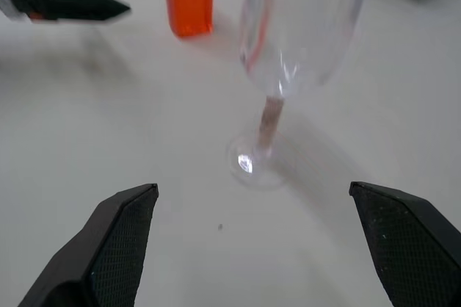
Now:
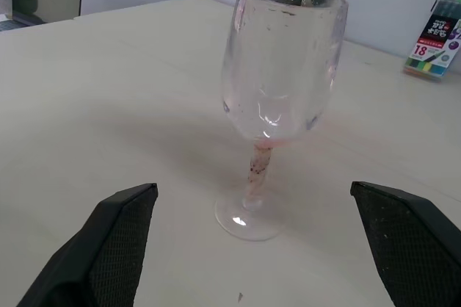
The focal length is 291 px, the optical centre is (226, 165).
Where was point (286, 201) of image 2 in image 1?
[298, 158]
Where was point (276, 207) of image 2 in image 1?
[286, 161]
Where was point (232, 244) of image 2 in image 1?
[231, 183]
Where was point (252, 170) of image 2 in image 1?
[263, 120]
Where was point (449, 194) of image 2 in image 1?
out of view
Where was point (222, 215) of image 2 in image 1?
[232, 155]
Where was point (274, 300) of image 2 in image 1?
[248, 239]
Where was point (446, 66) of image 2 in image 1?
out of view
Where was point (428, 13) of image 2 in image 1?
out of view
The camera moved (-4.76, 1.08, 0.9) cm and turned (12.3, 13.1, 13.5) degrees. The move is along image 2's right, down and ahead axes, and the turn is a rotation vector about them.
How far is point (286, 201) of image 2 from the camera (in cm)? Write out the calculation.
Match in image 1: (298, 158)
Lens distortion: small
Corrected for the turn = (298, 158) rotated by (-12.3, -13.1, -13.5) degrees = (235, 211)
Shift in x = 235 − 286 = -51 px
Pixels from centre = 235 − 226 = 9 px
Depth = (focal length × move right − pixels from centre × move ahead) ÷ shift = (291 × (-4.76) − 9 × 0.9) ÷ (-51) = (-1385.16 − 8.1) ÷ (-51) = -1393.26 ÷ (-51) = 27.3 cm
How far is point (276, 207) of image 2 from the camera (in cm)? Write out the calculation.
Match in image 1: (286, 161)
Lens distortion: small
Corrected for the turn = (286, 161) rotated by (-12.3, -13.1, -13.5) degrees = (224, 217)
Shift in x = 224 − 276 = -52 px
Pixels from centre = 224 − 226 = -2 px
Depth = (focal length × move right − pixels from centre × move ahead) ÷ shift = (291 × (-4.76) − (-2) × 0.9) ÷ (-52) = (-1385.16 − (-1.8)) ÷ (-52) = -1383.36 ÷ (-52) = 26.6 cm
